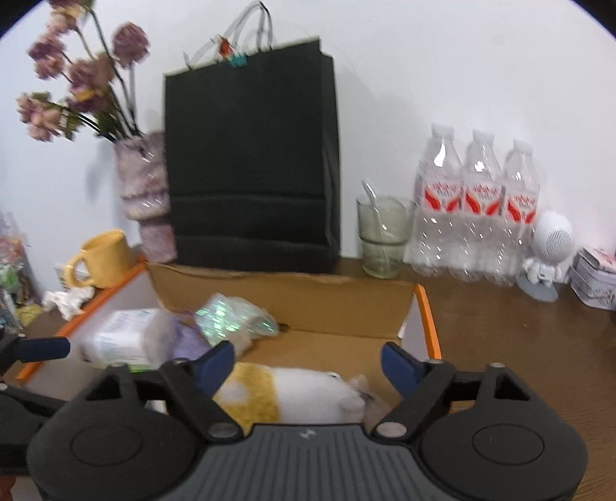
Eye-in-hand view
- which is nearer, the spot at column 270, row 122 or the plush toy at column 293, row 397
- the plush toy at column 293, row 397
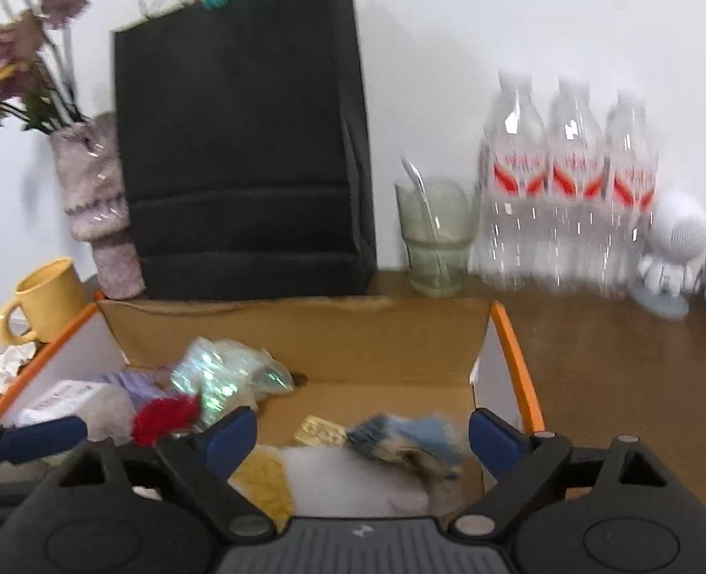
- which is nearer, the white figurine at column 671, row 253 or the plush at column 354, row 482
- the plush
